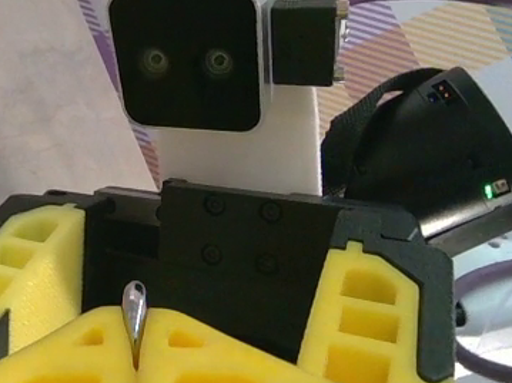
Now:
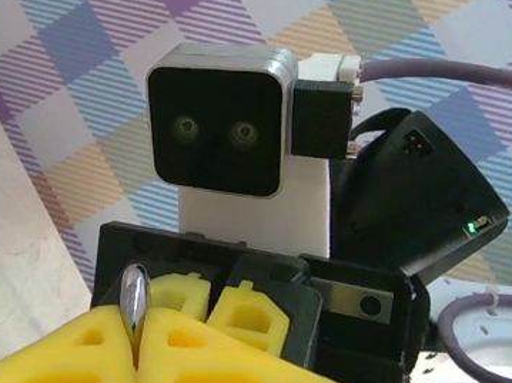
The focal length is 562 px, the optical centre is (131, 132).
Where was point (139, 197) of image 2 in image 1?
hidden
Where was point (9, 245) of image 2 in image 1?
hidden
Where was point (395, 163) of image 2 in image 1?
moved
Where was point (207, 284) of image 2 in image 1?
moved
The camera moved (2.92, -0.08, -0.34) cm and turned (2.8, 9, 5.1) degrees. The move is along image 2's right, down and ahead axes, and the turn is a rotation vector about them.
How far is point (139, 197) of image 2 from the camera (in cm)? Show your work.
In image 1: hidden, so can't triangulate
Depth ≈ 75.9 cm
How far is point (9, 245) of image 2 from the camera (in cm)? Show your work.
In image 1: hidden, so can't triangulate
Depth ≈ 55.9 cm
